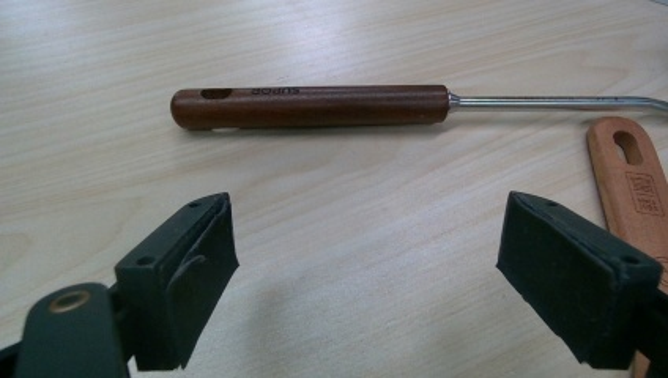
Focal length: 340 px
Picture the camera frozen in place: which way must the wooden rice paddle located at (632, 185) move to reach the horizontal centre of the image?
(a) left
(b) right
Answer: (a)
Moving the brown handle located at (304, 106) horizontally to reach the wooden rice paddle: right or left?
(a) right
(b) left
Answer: (a)
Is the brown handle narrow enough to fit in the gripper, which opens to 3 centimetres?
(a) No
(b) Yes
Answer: (b)
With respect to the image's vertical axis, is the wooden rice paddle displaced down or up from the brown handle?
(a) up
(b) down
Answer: (b)
